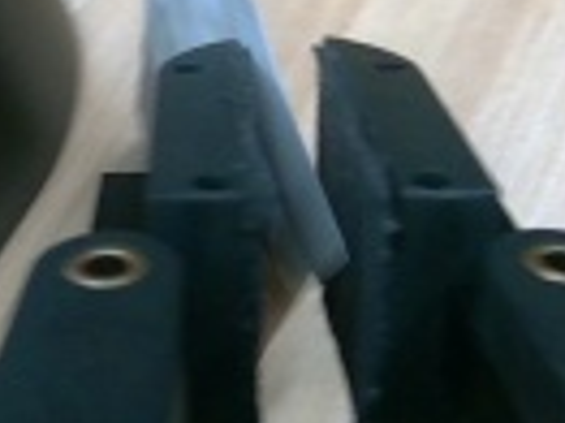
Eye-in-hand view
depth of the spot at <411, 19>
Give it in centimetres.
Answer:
~17.4 cm.
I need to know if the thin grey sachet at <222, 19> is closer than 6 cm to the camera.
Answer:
Nope.
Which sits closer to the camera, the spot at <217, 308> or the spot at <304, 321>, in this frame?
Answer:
The spot at <217, 308>.
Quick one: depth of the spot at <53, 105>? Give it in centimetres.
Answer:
~15.3 cm.
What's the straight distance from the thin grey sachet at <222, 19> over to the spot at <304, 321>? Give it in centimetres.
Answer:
~5.0 cm.
